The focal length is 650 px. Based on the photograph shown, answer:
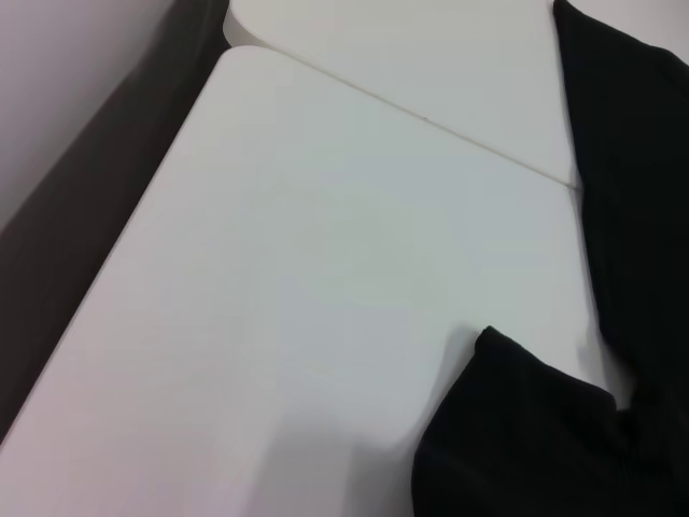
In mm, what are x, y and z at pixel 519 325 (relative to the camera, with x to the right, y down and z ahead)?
(86, 30, 310)

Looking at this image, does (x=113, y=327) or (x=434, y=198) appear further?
(x=434, y=198)

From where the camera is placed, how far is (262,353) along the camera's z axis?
0.814 ft

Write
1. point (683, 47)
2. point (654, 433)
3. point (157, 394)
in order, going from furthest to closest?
1. point (683, 47)
2. point (654, 433)
3. point (157, 394)

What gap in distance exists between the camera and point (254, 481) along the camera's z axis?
0.711 feet

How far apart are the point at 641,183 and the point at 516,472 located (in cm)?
25.5

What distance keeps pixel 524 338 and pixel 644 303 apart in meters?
0.096

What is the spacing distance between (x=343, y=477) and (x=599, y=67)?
0.417m

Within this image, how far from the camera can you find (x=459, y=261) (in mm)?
322

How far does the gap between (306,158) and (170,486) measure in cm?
17.5

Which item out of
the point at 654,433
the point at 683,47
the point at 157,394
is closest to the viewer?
the point at 157,394

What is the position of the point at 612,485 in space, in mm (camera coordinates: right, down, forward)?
(114, 93, 274)

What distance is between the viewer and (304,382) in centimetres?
24.8

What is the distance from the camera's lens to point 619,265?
1.217 feet

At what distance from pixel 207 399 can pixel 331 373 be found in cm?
5.0

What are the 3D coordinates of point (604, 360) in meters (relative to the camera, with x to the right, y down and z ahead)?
(0.130, 0.048, 0.322)

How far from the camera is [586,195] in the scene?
0.402 meters

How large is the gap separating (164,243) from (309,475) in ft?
0.347

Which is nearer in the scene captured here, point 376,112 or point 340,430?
point 340,430

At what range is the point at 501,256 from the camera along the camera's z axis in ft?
1.101

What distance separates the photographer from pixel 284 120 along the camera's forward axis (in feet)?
1.111

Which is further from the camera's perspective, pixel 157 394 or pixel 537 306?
pixel 537 306

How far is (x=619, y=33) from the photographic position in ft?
1.870
